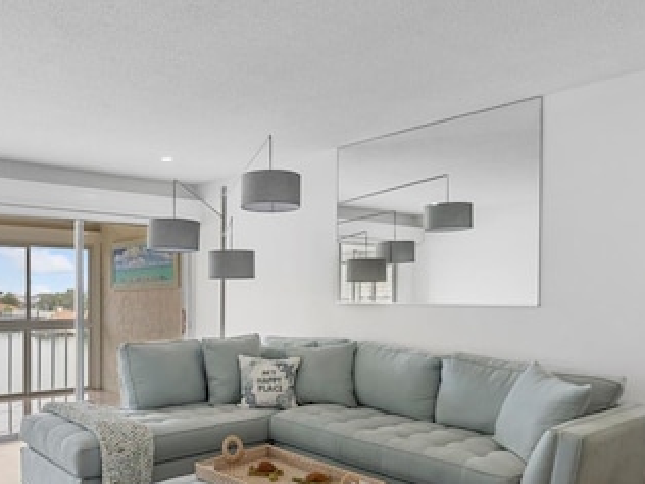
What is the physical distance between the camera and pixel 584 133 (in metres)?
3.78

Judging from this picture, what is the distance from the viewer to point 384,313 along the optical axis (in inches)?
183

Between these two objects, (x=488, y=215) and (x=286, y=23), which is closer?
(x=286, y=23)

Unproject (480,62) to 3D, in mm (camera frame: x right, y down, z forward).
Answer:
(775, -912, 3343)

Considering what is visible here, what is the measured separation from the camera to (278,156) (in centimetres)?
519

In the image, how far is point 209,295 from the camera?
6229 mm

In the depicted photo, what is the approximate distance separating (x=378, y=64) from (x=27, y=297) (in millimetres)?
4690

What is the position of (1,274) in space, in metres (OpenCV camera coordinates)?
(-3.45, 0.34, 5.71)

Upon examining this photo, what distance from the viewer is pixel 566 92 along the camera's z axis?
386 centimetres

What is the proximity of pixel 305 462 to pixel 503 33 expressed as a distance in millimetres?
2224

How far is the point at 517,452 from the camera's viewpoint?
3.07 metres

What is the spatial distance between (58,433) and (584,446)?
8.73 ft

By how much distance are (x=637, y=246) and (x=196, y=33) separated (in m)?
2.60

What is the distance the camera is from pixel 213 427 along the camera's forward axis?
3.51 metres

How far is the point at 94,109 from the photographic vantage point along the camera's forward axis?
3677 millimetres

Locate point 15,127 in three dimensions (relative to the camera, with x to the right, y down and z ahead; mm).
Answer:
(-2223, -831, 3958)

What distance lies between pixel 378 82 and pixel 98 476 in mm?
2724

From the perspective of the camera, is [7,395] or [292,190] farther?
[7,395]

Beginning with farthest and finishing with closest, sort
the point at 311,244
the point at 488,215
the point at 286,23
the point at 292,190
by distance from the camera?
the point at 311,244 → the point at 488,215 → the point at 292,190 → the point at 286,23

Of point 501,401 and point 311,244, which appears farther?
point 311,244

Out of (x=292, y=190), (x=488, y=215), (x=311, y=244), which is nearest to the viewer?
(x=292, y=190)

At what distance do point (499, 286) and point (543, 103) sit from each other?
1.14 m

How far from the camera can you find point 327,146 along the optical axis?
4999 mm
